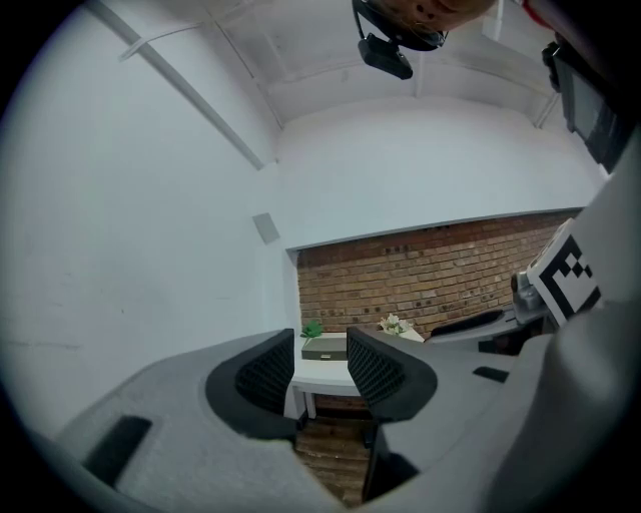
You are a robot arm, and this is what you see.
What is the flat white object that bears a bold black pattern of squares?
It is a panel printed with a black-and-white fiducial marker.
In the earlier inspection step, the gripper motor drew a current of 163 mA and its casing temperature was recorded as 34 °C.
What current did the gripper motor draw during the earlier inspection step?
The gripper motor drew a current of 163 mA.
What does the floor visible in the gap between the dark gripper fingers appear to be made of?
Wooden boards.
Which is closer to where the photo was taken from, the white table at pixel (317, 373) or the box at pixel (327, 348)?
the white table
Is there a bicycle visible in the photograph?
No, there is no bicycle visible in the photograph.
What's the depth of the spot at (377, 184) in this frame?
approx. 39.6 in
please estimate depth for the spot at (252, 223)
approx. 40.4 in
